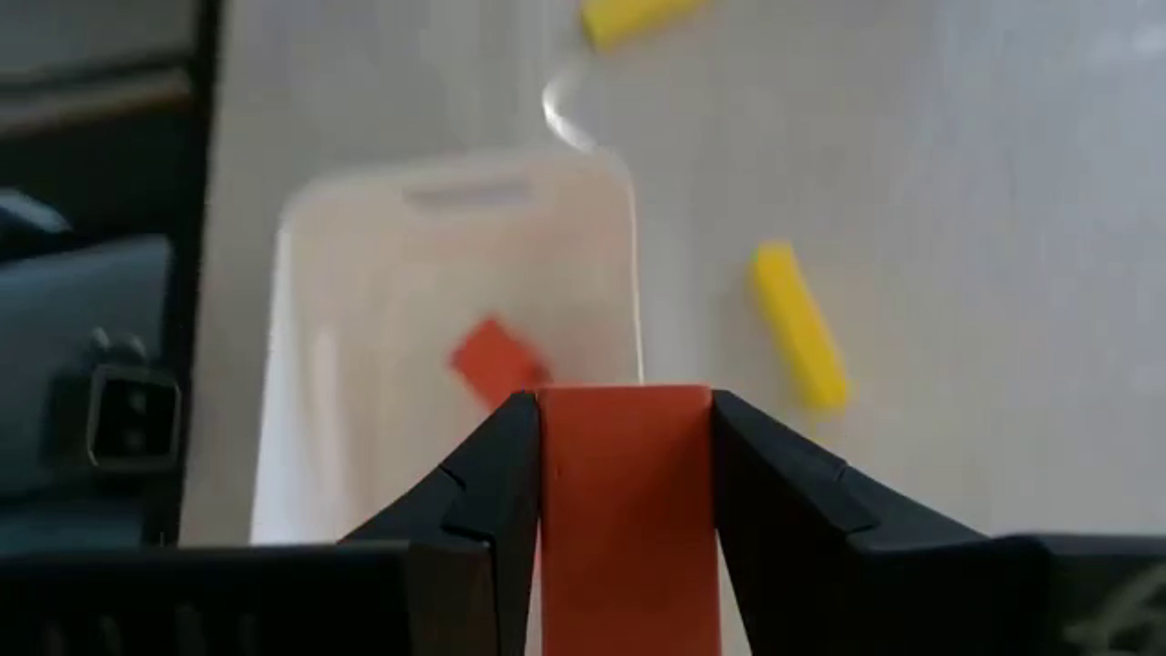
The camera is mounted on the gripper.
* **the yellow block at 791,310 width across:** 2.1 centimeters.
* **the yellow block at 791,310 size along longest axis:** 7.5 centimeters.
